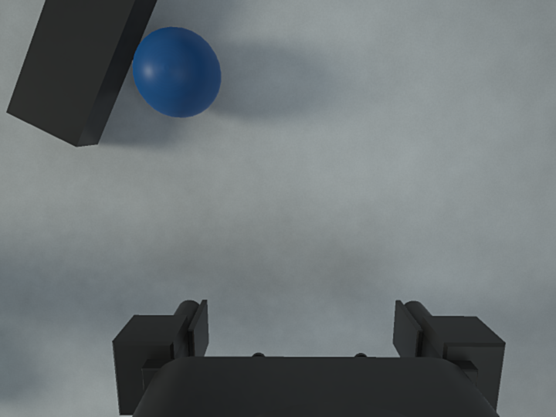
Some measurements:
Is the arm lined up on the ball at (177, 72), give or take 0.05 m?
1: No 2: Yes
Answer:
1
how far do I still have to push forward to be even with the block at (78, 66)
Answer:
0.018 m
how far left-right is the block at (78, 66) relative to the hand
1: left: 0.102 m 2: right: 0.102 m
Answer:
1
In gripper terms, how much left/right and up/down until the tool tip points at the surface at (34, 337)?
1: right: 0.161 m, then down: 0.035 m 2: left: 0.161 m, then up: 0.035 m 3: left: 0.161 m, then down: 0.035 m 4: right: 0.161 m, then up: 0.035 m
Answer:
3
Would moving the gripper 0.02 m in its pointing direction leave it still before the surface at (133, 141)?
1: Yes 2: No
Answer:
1
Distance of the ball at (177, 72) from the lens?
1: 0.148 m 2: 0.105 m
Answer:
1
